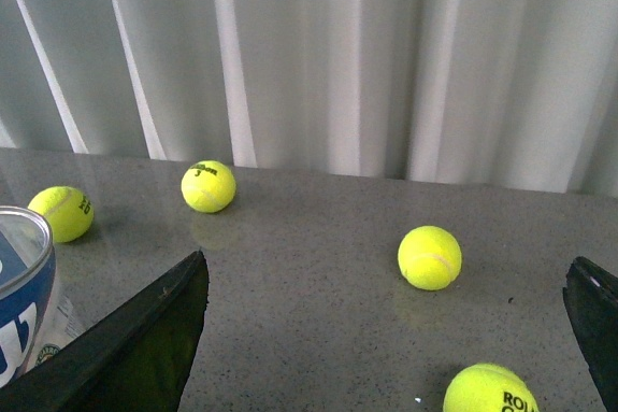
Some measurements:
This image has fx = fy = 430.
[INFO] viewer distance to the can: 21 centimetres
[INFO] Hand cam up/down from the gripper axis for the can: Down
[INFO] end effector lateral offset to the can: Left 17 centimetres
